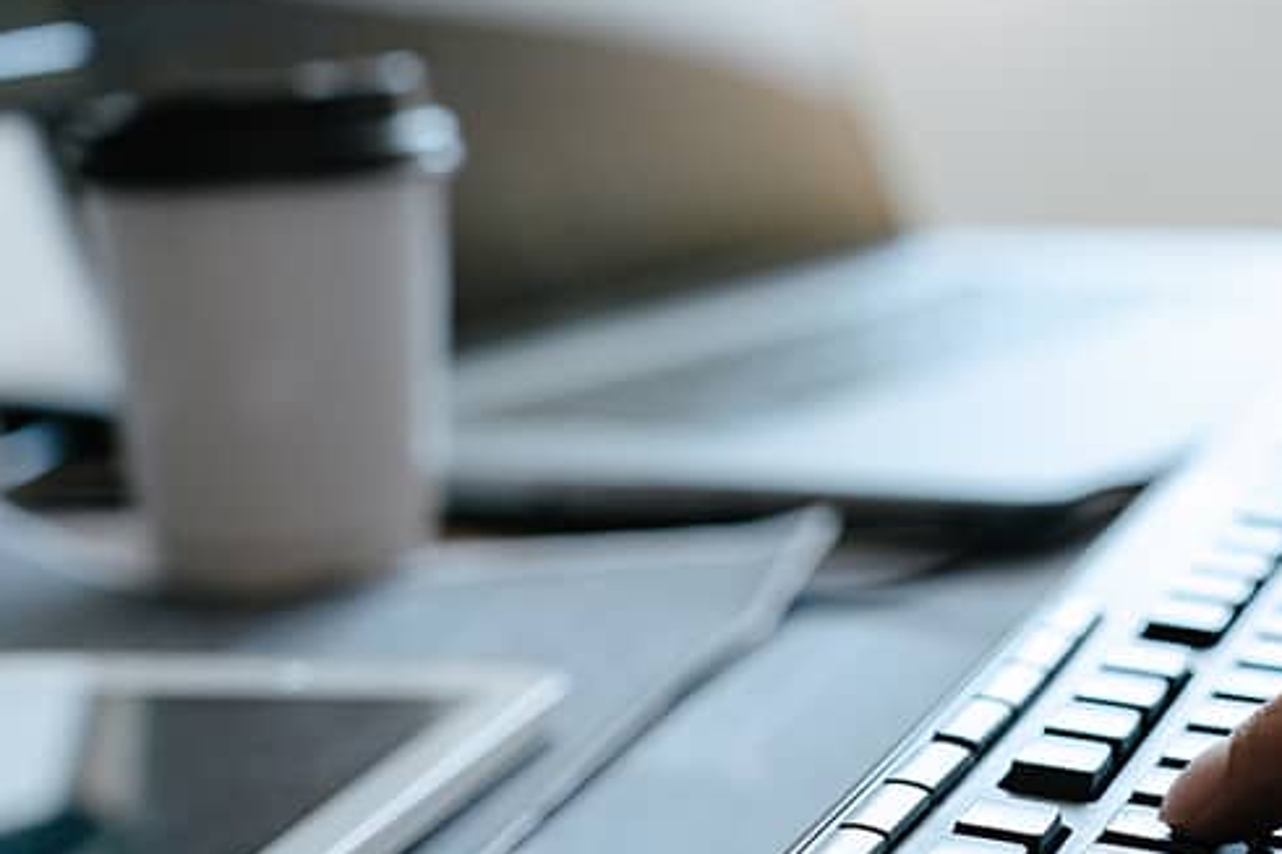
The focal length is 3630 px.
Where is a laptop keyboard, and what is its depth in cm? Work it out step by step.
Pixel: (839, 356)
Edge pixels: (515, 413), (1126, 299)
Apparent span = √((1126 - 515)² + (413 - 299)²) = 622 px
True span ≈ 15.6 cm
Depth = focal length · true span / apparent span = 3630 · 15.6 / 622 = 91.0 cm
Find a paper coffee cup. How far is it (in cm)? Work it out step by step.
Pixel: (278, 317)
Edge pixels: (267, 77), (288, 588)
Apparent span = √((288 - 267)² + (588 - 77)²) = 511 px
True span ≈ 10.4 cm
Depth = focal length · true span / apparent span = 3630 · 10.4 / 511 = 73.9 cm
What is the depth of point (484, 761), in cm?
63.4
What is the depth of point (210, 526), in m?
0.75
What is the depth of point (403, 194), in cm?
74.1
